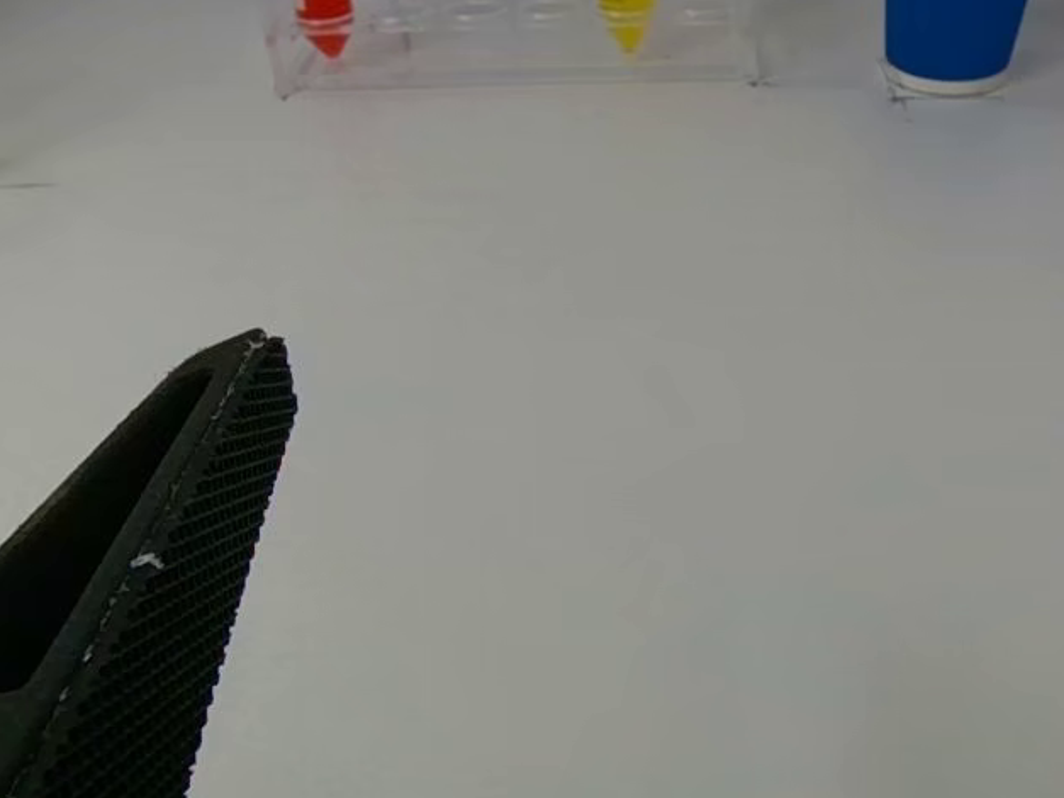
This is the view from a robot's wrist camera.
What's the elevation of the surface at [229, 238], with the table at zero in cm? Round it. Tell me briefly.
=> Measured up from the table, the surface at [229, 238] is at 0 centimetres.
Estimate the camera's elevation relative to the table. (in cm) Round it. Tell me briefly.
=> The lens's height over the table is 22 centimetres.
